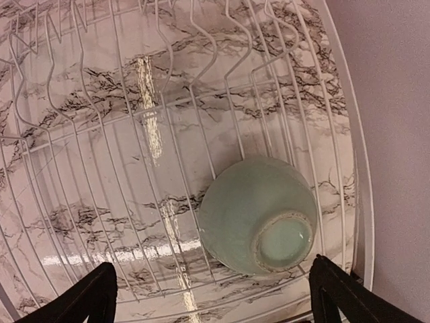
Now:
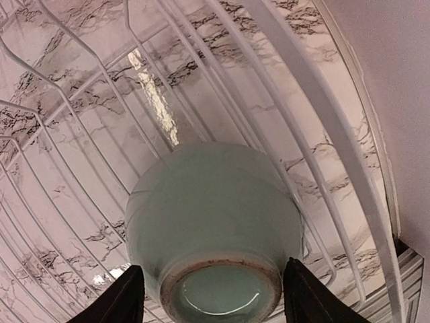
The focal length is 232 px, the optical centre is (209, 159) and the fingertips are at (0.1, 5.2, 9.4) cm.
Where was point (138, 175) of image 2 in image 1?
[213, 167]
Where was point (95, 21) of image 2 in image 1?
[217, 49]
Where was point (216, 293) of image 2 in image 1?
[280, 243]
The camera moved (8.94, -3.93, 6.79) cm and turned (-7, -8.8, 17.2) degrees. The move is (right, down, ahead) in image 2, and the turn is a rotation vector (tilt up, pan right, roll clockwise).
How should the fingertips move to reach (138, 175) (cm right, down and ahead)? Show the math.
In image 1: (213, 167)
Lens distortion: small
Corrected for the turn = (213, 167) rotated by (7, 8.8, -17.2) degrees = (247, 132)
Parallax in x = 247 − 138 = 109 px
Pixels from centre = 247 − 209 = 38 px
Depth = (focal length × move right − pixels from centre × move ahead) ÷ parallax = (232 × 8.94 − 38 × 6.79) ÷ 109 = (2074.08 − 258.02) ÷ 109 = 1816.06 ÷ 109 = 16.7 cm
Right of the camera = (x − centre x) × depth ÷ focal length = (138 − 209) × 16.7 ÷ 232 = -5.1 cm
Down from the camera = (y − centre y) × depth ÷ focal length = (175 − 159) × 16.7 ÷ 232 = 1.2 cm
Offset = (right, down, depth) − fingertips = (-5.1, 1.2, 16.7) − (0.1, 5.2, 9.4) = (-5.2, -4.0, 7.3) cm
If I closed now, would that point be between the fingertips? no
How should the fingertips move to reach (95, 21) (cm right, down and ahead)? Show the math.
In image 1: (217, 49)
Lens distortion: too large to triangulate
Depth by eye ≈ 14.2 cm
Right of the camera ≈ -8.8 cm
Down from the camera ≈ -10.6 cm
Offset = (right, down, depth) − fingertips = (-8.8, -10.6, 14.2) − (0.1, 5.2, 9.4) = (-8.9, -15.8, 4.8) cm
If I closed now, would that point be between the fingertips? no
